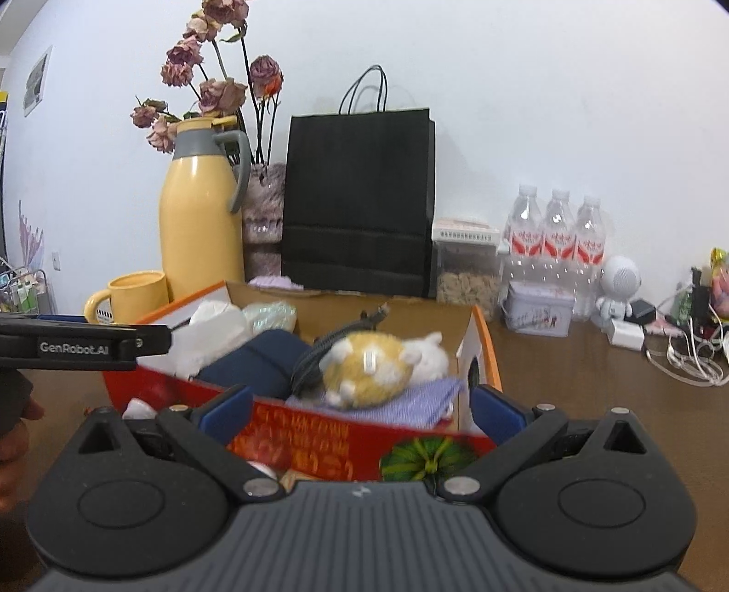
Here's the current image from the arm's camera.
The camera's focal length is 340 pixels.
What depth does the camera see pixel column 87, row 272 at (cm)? Around 101.1 cm
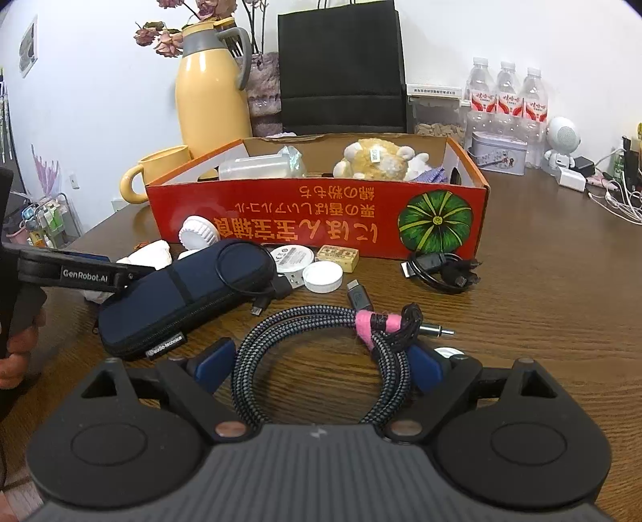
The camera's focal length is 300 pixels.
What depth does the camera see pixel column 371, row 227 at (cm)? Around 23.3 cm
